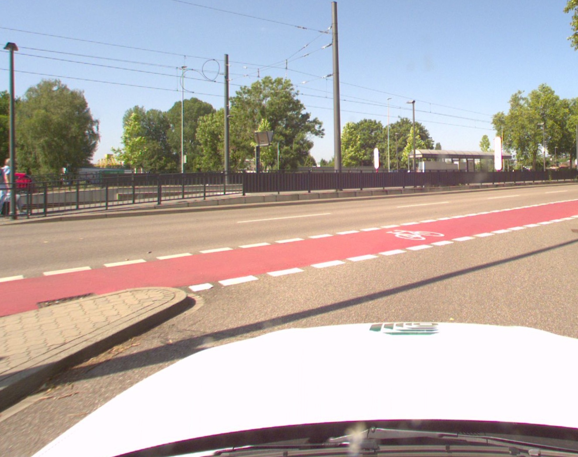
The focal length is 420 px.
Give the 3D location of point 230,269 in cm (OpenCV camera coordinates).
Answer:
(-77, 56, 689)

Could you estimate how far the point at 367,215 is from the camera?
13193 mm

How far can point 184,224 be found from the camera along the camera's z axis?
12414mm

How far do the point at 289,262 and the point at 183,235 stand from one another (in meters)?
3.97

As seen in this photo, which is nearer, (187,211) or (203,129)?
(187,211)

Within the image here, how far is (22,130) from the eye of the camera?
60217 millimetres

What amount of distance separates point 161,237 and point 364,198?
35.8 feet

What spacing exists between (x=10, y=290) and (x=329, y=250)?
4295 millimetres

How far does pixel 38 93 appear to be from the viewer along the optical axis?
213 feet

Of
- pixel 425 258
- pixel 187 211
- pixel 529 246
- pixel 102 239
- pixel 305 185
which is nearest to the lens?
pixel 425 258

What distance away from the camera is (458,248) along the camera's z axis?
7559mm

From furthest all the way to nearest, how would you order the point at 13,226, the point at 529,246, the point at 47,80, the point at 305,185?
the point at 47,80 > the point at 305,185 > the point at 13,226 > the point at 529,246

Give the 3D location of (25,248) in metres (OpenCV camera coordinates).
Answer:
(-4.58, 0.26, 9.37)

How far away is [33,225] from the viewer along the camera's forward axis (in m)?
13.0

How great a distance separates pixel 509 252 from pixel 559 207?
10057 millimetres

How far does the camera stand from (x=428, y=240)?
28.1 feet

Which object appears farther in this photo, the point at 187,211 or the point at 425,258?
the point at 187,211

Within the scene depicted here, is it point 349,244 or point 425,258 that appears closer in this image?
point 425,258

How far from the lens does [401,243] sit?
8.33 meters

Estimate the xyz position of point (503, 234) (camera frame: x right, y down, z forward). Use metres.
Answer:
(4.74, 0.22, 8.65)

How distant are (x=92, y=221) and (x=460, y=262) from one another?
1061 centimetres

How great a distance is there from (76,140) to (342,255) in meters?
64.1

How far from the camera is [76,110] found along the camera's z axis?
68.0 meters
